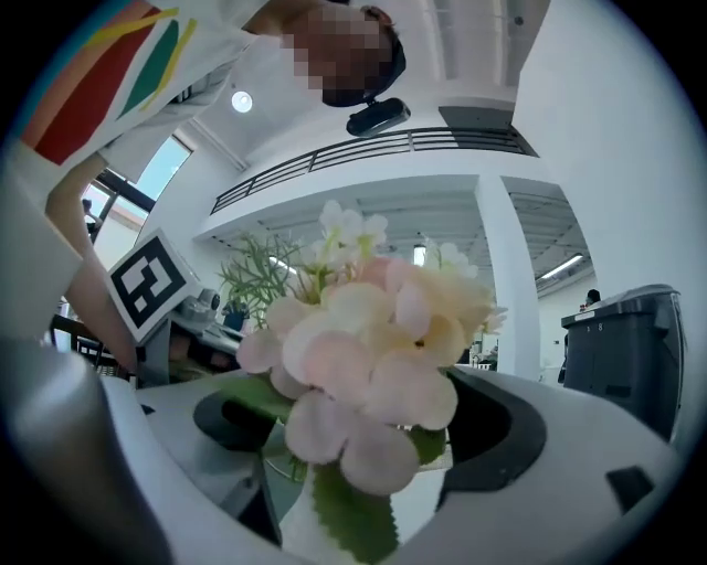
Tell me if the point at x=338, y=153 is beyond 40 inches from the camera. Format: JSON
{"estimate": true}
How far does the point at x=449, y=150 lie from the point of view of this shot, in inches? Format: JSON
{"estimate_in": 55.1}
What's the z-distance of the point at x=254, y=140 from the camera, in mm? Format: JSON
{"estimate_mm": 3139}
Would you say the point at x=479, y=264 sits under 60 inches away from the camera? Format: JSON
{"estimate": false}
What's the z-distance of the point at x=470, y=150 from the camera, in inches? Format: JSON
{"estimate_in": 51.9}
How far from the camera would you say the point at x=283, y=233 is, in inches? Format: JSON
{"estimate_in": 121.4}
